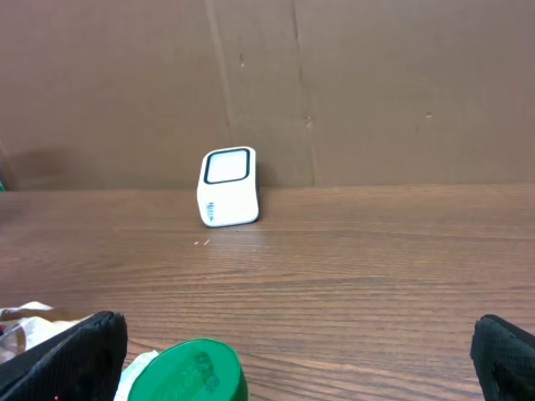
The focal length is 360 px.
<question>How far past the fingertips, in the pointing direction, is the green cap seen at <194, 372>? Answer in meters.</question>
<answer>About 0.081 m, forward only.</answer>
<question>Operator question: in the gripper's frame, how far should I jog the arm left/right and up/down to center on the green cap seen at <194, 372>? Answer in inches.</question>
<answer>It's 2.5 in left and 4.5 in down.</answer>
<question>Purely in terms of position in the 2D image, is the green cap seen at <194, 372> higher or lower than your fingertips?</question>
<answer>In the 2D image, the green cap seen at <194, 372> appears lower than the fingertips.</answer>
